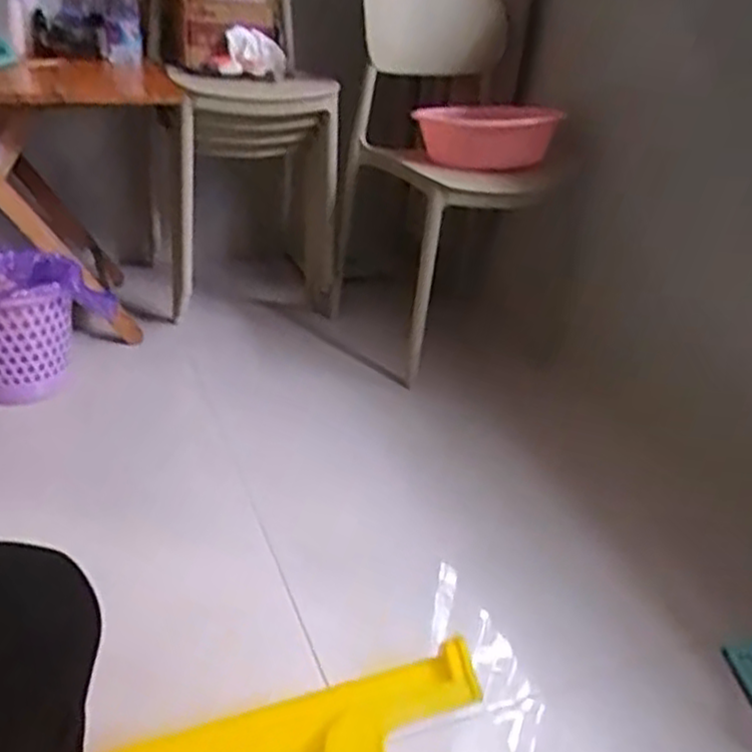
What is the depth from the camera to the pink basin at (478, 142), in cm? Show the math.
Edges: (412, 118), (564, 118)
Physical size across the view ≈ 31.5 cm
Size in pixels = 564 - 412 = 152 px
Focal length ≈ 750 px
Distance from the camera = focal length × physical size / size in pixels = 750 × 31.5 / 152 = 155.4 cm
